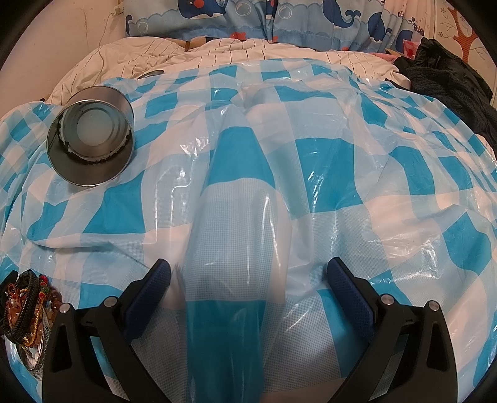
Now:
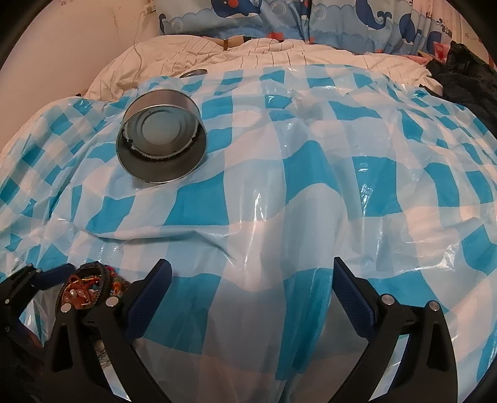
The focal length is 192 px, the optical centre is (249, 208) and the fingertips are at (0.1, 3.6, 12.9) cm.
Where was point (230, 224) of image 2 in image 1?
[146, 232]
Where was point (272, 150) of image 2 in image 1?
[199, 142]
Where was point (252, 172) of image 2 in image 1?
[171, 170]
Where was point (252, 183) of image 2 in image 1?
[170, 182]
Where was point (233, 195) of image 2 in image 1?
[149, 198]
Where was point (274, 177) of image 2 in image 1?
[197, 173]
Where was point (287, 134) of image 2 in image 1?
[218, 123]
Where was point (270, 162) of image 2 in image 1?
[194, 156]
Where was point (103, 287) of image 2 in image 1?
[29, 297]
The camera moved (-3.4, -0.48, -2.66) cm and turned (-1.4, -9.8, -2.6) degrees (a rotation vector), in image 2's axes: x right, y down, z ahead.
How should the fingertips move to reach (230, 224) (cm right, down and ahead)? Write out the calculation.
In image 1: (146, 232)
Lens distortion: too large to triangulate
Estimated depth: about 14.0 cm
Right of the camera = (x - centre x) * depth / focal length = (230 - 249) * 14.0 / 192 = -1.4 cm
Down from the camera = (y - centre y) * depth / focal length = (224 - 208) * 14.0 / 192 = 1.2 cm
From the fingertips = (right, down, depth) - fingertips = (-1.4, 1.2, 14.0) - (0.1, 3.6, 12.9) = (-1.5, -2.4, 1.1) cm
Between the fingers? no
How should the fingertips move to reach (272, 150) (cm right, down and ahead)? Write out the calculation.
In image 1: (199, 142)
Lens distortion: too large to triangulate
Estimated depth: about 16.9 cm
Right of the camera: about 2.1 cm
Down from the camera: about -5.3 cm
From the fingertips = (right, down, depth) - fingertips = (2.1, -5.3, 16.9) - (0.1, 3.6, 12.9) = (2.0, -8.9, 4.0) cm
Between the fingers? no
